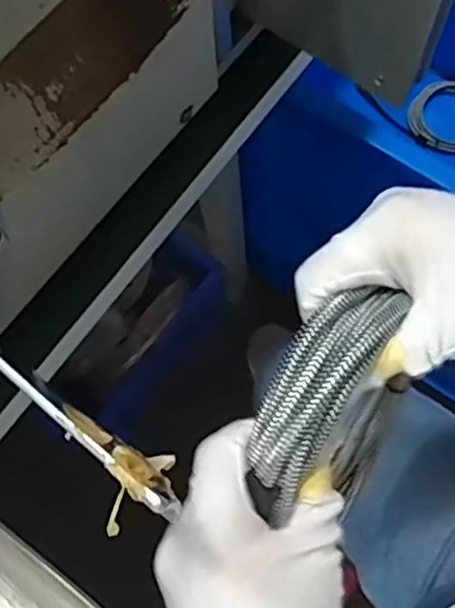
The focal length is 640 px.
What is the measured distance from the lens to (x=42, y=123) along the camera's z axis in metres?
0.294

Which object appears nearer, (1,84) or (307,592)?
(307,592)

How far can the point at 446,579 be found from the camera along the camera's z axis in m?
0.458

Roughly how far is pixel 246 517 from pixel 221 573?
2.1 cm

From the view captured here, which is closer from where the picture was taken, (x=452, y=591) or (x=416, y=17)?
(x=416, y=17)

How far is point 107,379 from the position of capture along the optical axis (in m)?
1.006

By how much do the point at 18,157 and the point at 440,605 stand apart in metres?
0.374

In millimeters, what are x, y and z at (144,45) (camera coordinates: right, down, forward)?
(-39, -122, 316)

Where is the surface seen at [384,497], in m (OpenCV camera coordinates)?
(0.129, 0.160, 0.510)

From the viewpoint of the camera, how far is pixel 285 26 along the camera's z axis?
1.169ft

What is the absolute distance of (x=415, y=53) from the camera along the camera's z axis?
0.315 m

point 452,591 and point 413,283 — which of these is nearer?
point 413,283

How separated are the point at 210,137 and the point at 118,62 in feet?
0.328

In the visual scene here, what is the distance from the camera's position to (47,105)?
29.5 cm

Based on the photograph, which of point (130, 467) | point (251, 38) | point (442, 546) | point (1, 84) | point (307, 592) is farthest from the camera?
point (442, 546)

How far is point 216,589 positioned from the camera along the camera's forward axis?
222 millimetres

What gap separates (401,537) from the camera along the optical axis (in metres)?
0.492

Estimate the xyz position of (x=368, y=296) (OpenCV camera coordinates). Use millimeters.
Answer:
(56, -3, 251)

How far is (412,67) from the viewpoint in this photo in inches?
12.76

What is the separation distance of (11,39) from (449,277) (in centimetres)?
20.4

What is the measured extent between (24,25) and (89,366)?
30.21 inches

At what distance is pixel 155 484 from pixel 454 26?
3.967 feet

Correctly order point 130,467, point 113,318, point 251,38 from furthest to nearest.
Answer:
1. point 113,318
2. point 251,38
3. point 130,467
